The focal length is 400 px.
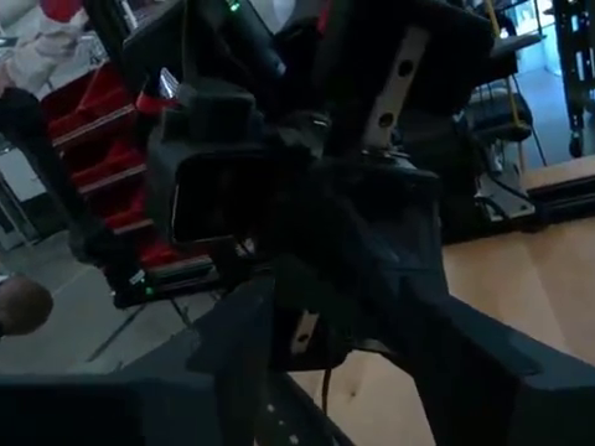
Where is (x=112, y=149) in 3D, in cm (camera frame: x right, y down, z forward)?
(-111.6, -44.3, 241.0)

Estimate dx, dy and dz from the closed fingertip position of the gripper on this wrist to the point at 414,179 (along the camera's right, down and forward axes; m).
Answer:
(0.037, -0.037, 0.053)

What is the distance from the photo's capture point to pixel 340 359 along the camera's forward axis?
232 mm

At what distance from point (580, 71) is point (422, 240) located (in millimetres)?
2894

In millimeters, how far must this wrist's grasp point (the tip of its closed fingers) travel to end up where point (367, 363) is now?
315

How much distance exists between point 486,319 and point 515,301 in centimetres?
36.4

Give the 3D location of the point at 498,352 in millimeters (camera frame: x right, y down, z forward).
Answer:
(33, 21, 65)

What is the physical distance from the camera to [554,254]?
43.1 cm

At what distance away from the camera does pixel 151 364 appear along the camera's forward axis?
0.061m

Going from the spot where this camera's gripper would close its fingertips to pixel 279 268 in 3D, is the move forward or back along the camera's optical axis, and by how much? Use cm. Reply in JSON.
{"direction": "forward", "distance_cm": 7.3}

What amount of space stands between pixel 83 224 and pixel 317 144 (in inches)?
24.42

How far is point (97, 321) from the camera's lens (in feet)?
9.263

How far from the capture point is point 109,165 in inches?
94.90

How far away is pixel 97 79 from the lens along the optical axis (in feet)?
7.583

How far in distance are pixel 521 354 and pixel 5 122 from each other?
0.693 metres

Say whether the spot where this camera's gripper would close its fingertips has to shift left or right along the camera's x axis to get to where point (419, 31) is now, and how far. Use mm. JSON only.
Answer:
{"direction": "right", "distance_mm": 34}

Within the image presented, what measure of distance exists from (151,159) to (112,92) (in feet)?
7.944

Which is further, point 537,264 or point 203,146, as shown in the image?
point 537,264

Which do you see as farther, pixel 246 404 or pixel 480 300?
pixel 480 300

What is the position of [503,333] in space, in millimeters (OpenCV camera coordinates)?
(37, 20, 72)

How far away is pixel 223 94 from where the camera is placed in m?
0.158

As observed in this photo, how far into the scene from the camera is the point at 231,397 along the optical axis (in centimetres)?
6.8

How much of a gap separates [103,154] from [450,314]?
2.747 m

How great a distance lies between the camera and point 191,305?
0.678m

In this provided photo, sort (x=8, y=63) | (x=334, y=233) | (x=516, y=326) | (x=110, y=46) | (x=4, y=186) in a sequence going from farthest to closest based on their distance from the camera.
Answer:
(x=4, y=186) → (x=8, y=63) → (x=110, y=46) → (x=516, y=326) → (x=334, y=233)

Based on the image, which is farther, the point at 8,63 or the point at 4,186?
the point at 4,186

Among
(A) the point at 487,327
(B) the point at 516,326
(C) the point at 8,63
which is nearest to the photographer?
(A) the point at 487,327
